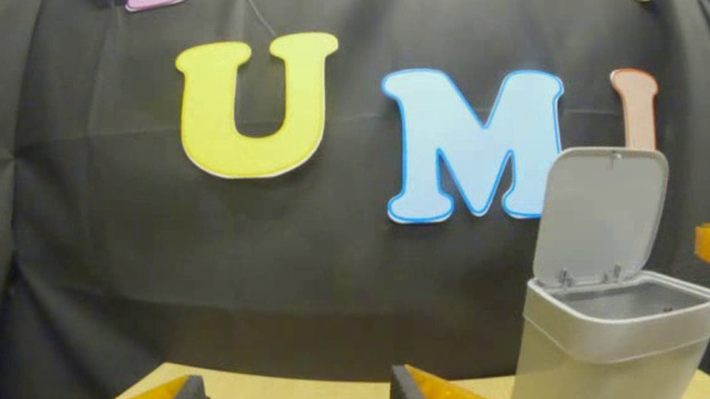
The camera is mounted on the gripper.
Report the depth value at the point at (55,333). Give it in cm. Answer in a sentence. The point at (55,333) has a depth from the camera of 76.6 centimeters.
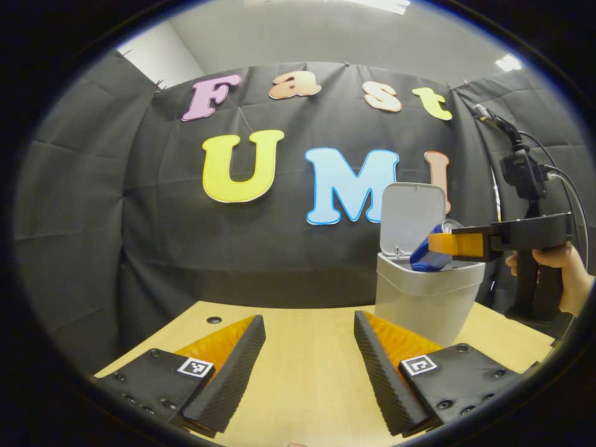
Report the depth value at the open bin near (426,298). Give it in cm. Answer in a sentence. The open bin near (426,298) has a depth from the camera of 27.6 centimeters.
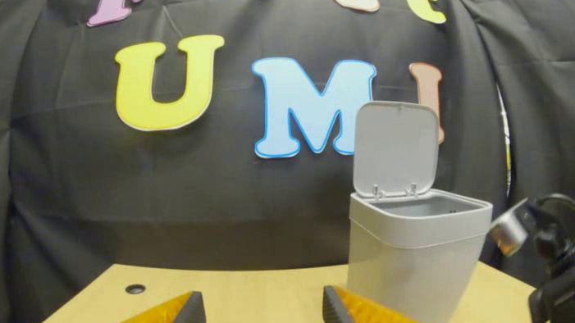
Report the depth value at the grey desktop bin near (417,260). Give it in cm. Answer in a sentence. The grey desktop bin near (417,260) has a depth from the camera of 31.1 centimeters.
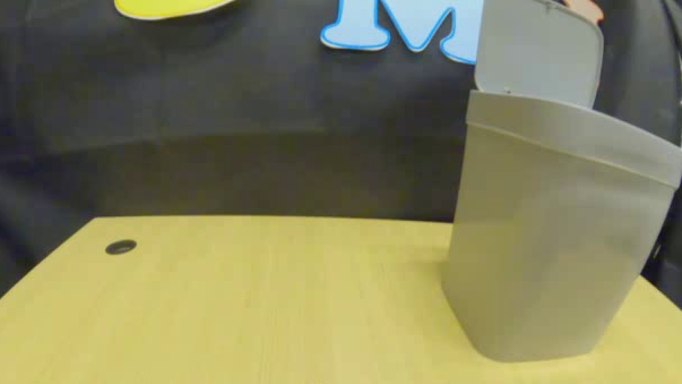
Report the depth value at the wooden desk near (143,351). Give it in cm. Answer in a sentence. The wooden desk near (143,351) has a depth from the camera of 32.0 centimeters.
